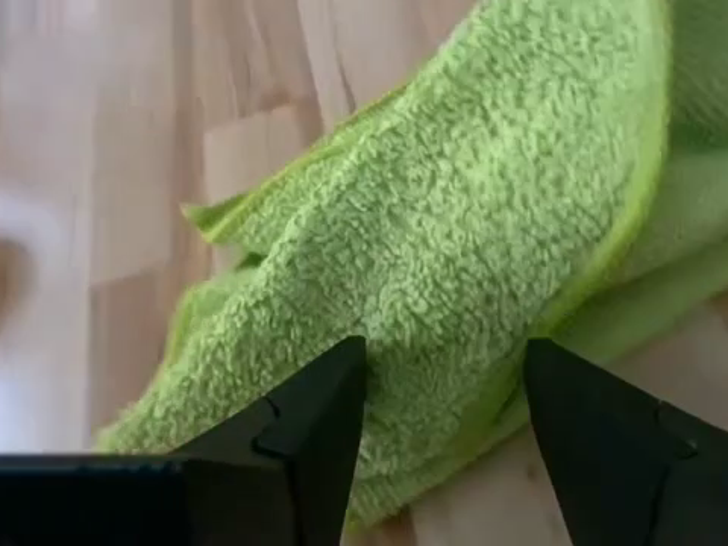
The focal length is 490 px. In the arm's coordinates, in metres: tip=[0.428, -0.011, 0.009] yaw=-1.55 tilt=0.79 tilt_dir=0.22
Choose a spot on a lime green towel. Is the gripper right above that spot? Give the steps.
Lime green towel: at (439, 273)
Spot straight below the gripper: (455, 363)
Offset right in the image ≈ -0.001 m
Offset up in the image ≈ 0.015 m
Image right, in the arm's axes = (cos(yaw), sin(yaw)) = (cos(-1.55), sin(-1.55)) = (0.021, -1.000)
Image up, in the arm's axes = (-sin(yaw), cos(yaw)) = (1.000, 0.021)
Move = offset right · image right + offset up · image up = -0.001 · (0.021, -1.000) + 0.015 · (1.000, 0.021) = (0.015, 0.001) m
New position = tip + move = (0.428, -0.011) + (0.015, 0.001) = (0.443, -0.010) m
Length of the move = √(0.015² + 0.001²) = 0.015 m
Lined up (within 0.02 m)? 0.015 < 0.02, so yes
